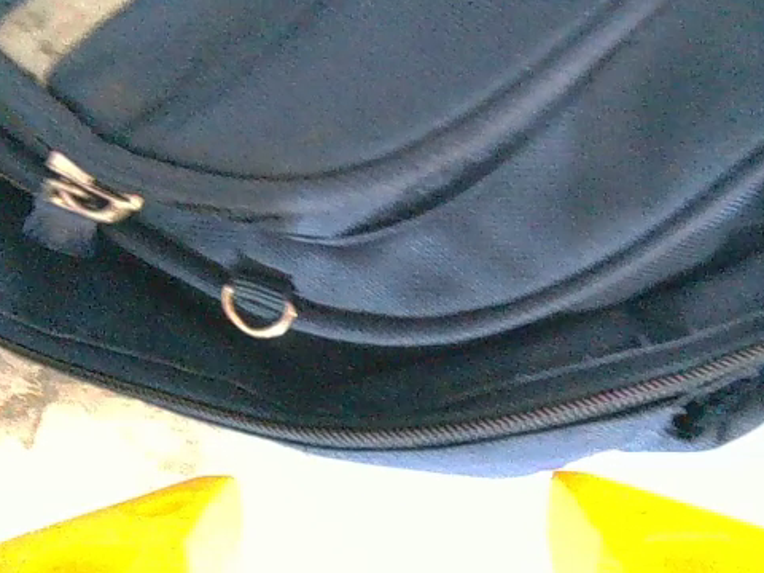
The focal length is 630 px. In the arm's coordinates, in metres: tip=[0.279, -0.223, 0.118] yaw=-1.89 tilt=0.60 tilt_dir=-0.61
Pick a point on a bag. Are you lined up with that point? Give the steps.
Bag: pixel (471, 182)
Going straight down, the gripper lands at: (357, 467)
Error right in the image ~ 0.017 m
Error up in the image ~ 0.054 m
Image right, in the arm's axes = (cos(yaw), sin(yaw)) = (cos(-1.89), sin(-1.89)) = (-0.314, -0.949)
Image up, in the arm's axes = (-sin(yaw), cos(yaw)) = (0.949, -0.314)
Move = error right * image right + error up * image up = 0.017 * (-0.314, -0.949) + 0.054 * (0.949, -0.314) = (0.046, -0.033) m
Target = tip + move = (0.279, -0.223) + (0.046, -0.033) = (0.325, -0.256) m
Distance to move = sqrt(0.046**2 + (-0.033)**2) = 0.057 m
Lined up (within 0.02 m)? 0.057 >= 0.02, so no
